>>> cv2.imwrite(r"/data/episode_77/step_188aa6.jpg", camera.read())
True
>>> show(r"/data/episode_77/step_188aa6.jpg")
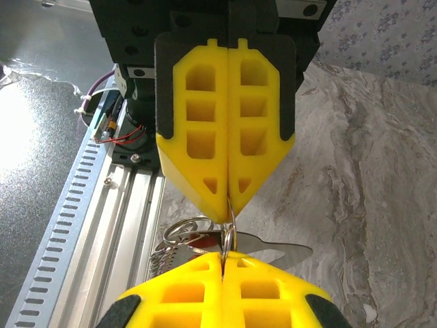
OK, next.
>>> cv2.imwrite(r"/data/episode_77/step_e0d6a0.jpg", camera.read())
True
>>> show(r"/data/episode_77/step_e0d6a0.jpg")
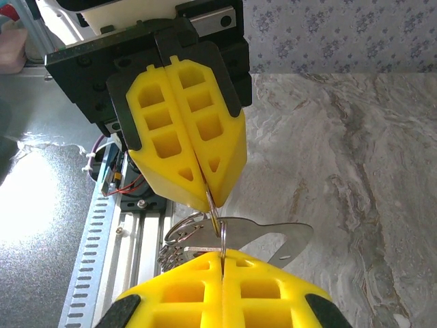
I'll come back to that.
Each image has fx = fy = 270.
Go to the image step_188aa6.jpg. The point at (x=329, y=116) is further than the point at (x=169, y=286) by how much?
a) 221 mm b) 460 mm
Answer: b
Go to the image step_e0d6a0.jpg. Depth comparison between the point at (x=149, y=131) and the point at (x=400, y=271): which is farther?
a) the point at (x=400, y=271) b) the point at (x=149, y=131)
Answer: a
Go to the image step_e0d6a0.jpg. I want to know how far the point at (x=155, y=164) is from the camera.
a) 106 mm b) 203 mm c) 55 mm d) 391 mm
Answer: a
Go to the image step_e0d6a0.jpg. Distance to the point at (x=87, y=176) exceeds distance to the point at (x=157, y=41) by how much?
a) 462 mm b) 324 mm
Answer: b
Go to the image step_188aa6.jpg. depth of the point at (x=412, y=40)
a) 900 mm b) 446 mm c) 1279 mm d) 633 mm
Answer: d
